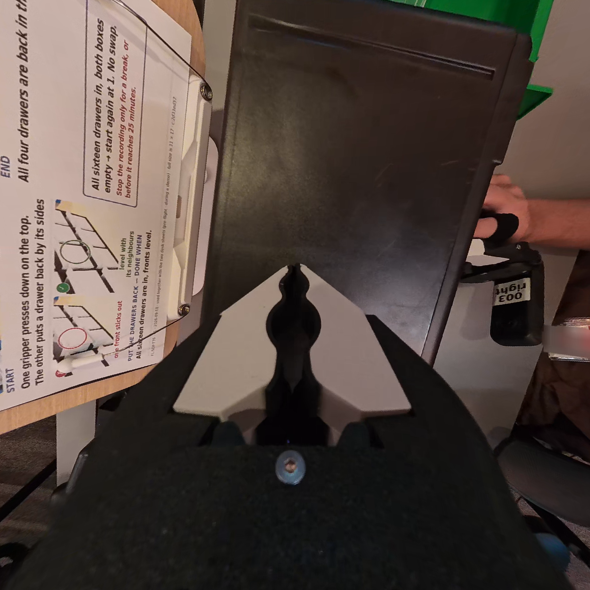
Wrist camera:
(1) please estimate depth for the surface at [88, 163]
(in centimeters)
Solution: 16.6
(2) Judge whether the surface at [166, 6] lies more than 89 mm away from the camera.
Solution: Yes.
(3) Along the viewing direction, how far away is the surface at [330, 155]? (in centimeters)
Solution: 14.0
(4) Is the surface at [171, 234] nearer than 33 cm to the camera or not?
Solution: Yes.
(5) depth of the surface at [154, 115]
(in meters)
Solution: 0.190
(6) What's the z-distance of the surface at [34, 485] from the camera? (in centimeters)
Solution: 74.4
